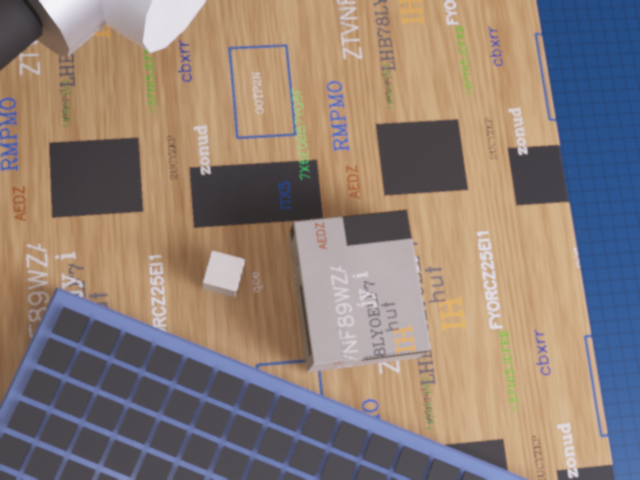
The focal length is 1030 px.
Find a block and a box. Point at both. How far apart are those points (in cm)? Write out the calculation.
Block: at (223, 274), depth: about 59.7 cm
Box: at (357, 290), depth: about 58.7 cm
Gap across the image: about 7.8 cm
Depth gap = 59.7 - 58.7 = 1.0 cm
Total distance = sqrt(gap across the image^2 + depth gap^2) = sqrt(7.8^2 + 1.0^2) = 7.9 cm
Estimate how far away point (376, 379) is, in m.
0.612
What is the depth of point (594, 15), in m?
1.746
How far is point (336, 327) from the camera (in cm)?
58.1
